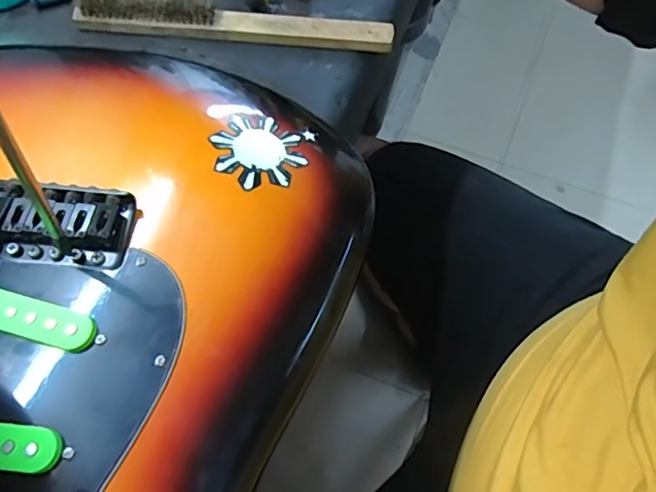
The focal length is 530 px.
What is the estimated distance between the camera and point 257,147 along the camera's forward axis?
30.0 centimetres

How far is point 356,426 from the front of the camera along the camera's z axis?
0.995 m

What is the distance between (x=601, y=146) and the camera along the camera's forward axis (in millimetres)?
1213

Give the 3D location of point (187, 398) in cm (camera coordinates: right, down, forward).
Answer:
(-6.2, 6.8, 23.3)

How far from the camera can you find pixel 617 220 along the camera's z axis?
121.2 centimetres

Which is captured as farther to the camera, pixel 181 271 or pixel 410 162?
pixel 410 162

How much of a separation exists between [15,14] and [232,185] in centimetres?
27.0

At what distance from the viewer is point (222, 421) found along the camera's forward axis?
23.1 cm

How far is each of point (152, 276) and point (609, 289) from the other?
25.4 centimetres

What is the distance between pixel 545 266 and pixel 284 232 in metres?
0.312

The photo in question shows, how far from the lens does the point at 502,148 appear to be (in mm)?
1285

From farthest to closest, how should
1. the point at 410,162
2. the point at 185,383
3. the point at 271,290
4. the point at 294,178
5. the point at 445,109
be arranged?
the point at 445,109
the point at 410,162
the point at 294,178
the point at 271,290
the point at 185,383

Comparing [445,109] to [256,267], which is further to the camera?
[445,109]

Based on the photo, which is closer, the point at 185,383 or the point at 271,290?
the point at 185,383

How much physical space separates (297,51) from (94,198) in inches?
7.68

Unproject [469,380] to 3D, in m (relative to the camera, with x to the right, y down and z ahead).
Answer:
(0.129, 0.123, 0.482)

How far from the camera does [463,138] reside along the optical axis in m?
1.316

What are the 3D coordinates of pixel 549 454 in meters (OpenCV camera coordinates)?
(0.123, 0.116, 0.294)

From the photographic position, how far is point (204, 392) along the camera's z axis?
0.770ft

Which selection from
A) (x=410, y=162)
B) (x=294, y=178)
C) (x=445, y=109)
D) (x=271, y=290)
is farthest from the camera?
(x=445, y=109)

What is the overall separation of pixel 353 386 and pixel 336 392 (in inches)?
1.51

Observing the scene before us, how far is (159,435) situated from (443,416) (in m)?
0.325

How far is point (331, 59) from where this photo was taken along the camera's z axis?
1.279 ft
